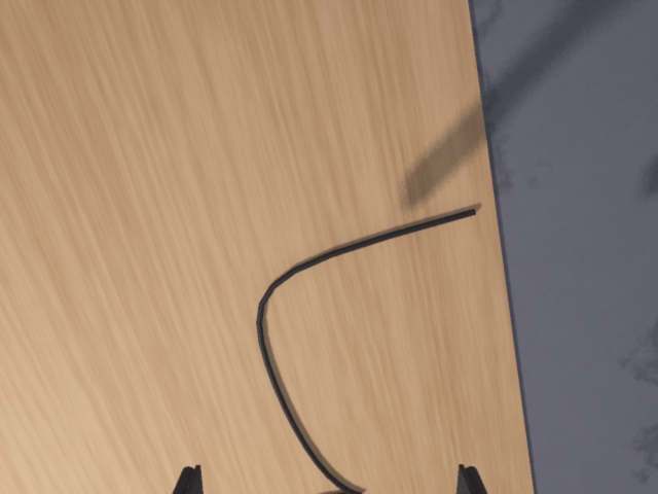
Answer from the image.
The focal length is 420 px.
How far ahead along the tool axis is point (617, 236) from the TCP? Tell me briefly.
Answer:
That'd be 90 millimeters.
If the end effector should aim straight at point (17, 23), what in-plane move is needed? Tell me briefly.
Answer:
The move is 139 millimeters left and 169 millimeters up.
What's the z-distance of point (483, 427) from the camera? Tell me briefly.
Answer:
The depth is 249 millimeters.
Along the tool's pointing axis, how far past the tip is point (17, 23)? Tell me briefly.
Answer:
That'd be 80 millimeters.
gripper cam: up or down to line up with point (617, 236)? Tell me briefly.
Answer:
It's up.
